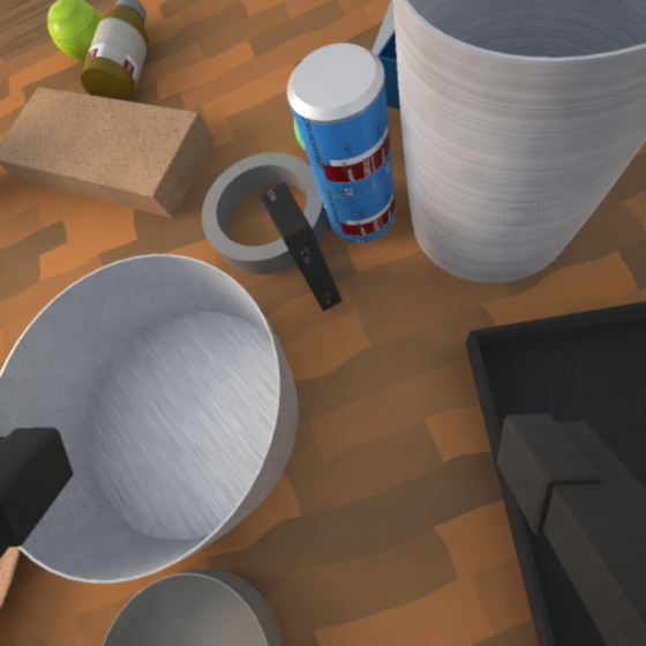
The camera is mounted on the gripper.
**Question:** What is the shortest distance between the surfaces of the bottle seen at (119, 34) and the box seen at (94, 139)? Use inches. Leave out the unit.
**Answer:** 0.4

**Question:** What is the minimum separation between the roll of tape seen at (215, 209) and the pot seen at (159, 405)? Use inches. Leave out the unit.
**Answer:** 1.4

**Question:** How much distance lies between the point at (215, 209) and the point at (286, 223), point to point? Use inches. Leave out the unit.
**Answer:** 5.7

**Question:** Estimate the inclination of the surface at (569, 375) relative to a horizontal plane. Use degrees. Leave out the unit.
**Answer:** 0

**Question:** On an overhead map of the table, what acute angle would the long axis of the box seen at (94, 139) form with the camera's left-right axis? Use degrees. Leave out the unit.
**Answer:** 21

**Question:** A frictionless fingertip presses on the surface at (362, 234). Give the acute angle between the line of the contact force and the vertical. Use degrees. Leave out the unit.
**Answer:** 90

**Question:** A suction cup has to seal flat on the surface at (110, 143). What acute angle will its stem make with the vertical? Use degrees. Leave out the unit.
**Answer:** 0

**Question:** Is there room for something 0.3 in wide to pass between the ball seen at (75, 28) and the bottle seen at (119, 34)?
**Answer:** No.

